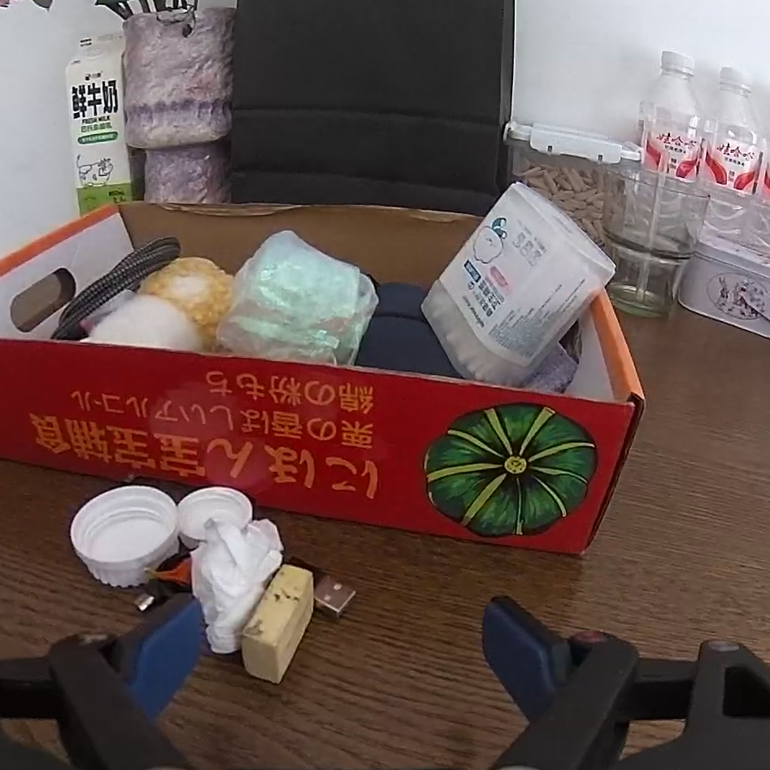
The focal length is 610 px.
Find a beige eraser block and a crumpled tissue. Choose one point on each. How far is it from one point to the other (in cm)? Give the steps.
Beige eraser block: at (279, 624), depth ≈ 17.2 cm
Crumpled tissue: at (234, 567), depth ≈ 17.3 cm
Offset in the image plane ≈ 2.1 cm
Depth offset = 17.3 - 17.2 = 0.1 cm
Distance = sqrt(offset in the image plane^2 + depth offset^2) = sqrt(2.1^2 + 0.1^2) = 2.1 cm
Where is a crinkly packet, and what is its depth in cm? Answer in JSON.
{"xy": [295, 307], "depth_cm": 23.3}
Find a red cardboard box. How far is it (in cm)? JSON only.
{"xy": [197, 429], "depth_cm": 22.1}
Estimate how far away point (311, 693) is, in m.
0.177
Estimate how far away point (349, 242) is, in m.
0.392
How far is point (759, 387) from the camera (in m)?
0.347
